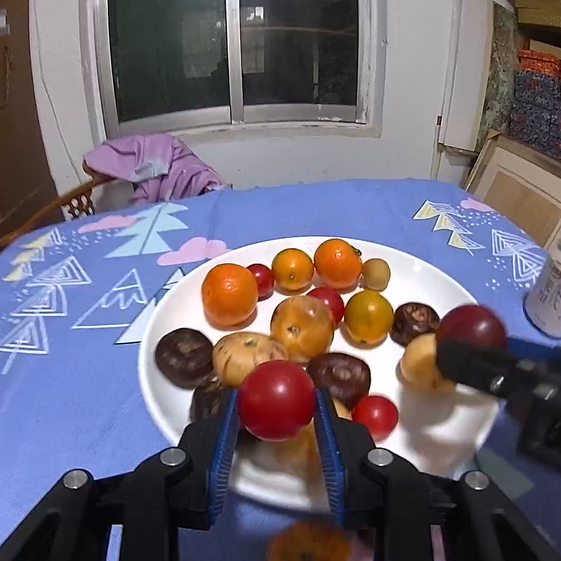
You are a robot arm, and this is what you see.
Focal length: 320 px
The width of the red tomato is 28 mm.
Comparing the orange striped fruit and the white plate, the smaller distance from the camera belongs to the orange striped fruit.
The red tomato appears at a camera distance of 107 mm.
